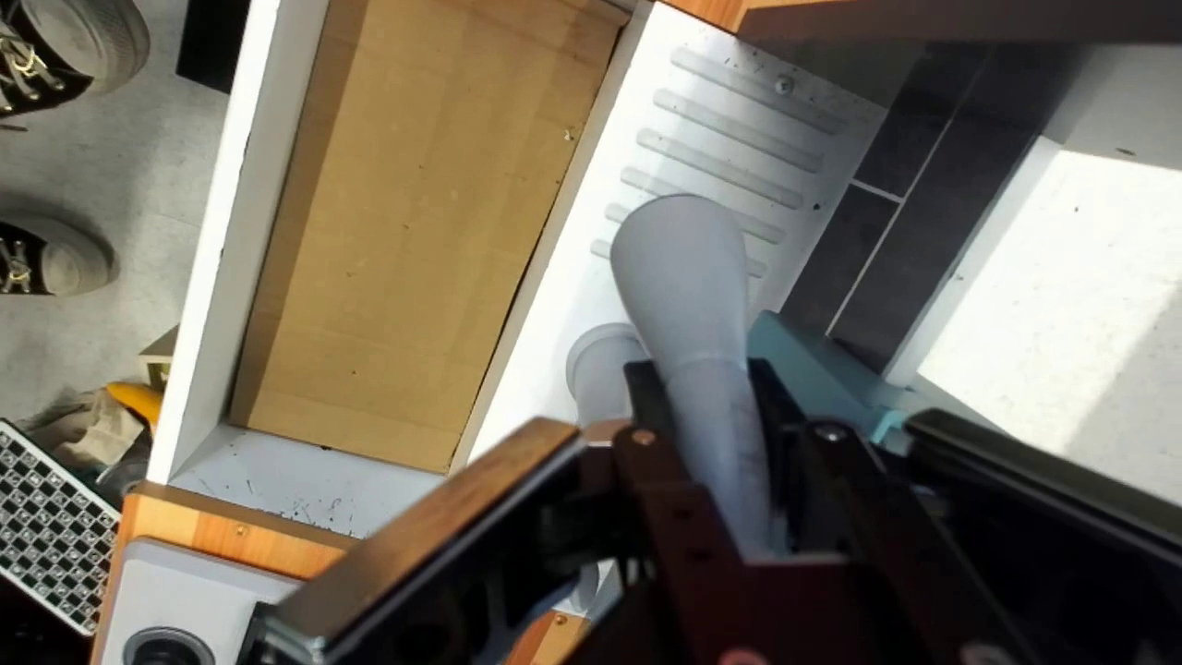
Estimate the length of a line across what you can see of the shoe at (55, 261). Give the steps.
True span ≈ 9.2 cm
Edges: (55, 220), (55, 295)
Apparent span = 295 - 220 = 75 px
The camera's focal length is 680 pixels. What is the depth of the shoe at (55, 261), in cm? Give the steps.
Distance from the camera = focal length × true span / apparent span = 680 × 9.2 / 75 = 83.4 cm
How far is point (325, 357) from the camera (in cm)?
43.3
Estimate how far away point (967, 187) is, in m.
0.23
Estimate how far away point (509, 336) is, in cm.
38.7
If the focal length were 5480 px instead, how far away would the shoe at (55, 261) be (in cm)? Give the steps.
Distance from the camera = focal length × true span / apparent span = 5480 × 9.2 / 75 = 672.2 cm
